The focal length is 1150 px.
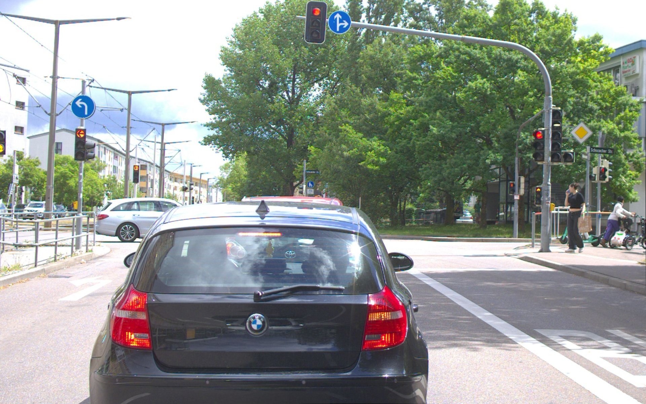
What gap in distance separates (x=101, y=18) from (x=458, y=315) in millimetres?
41371

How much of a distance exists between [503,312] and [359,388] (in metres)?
9.89

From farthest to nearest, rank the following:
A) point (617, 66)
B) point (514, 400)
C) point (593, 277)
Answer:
1. point (617, 66)
2. point (593, 277)
3. point (514, 400)

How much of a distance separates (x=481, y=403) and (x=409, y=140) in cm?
5592

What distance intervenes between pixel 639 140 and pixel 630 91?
11.1 ft

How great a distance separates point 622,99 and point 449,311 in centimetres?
4727

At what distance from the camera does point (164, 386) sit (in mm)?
5285

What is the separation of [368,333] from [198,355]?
2.66 feet

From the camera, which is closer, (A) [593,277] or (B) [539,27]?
(A) [593,277]

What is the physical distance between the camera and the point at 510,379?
31.2 ft

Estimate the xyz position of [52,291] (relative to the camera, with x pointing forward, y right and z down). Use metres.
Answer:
(17.30, -4.03, 1.39)

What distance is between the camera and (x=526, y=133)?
54.9m

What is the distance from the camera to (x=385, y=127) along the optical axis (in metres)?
70.8

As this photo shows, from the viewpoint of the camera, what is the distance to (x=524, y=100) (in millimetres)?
56568

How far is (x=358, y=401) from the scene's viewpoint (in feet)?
17.6

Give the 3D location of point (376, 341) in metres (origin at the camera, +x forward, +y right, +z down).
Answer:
(5.46, 0.27, 0.68)

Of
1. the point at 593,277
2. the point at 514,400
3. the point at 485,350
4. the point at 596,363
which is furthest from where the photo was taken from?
the point at 593,277

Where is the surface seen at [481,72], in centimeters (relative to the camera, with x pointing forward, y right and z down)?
(6621, 922, -717)

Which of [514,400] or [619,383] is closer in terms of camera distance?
[514,400]

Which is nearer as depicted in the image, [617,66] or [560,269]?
[560,269]

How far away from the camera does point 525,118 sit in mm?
59326

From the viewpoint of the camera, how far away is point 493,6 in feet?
239

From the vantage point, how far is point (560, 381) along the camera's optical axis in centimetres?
942
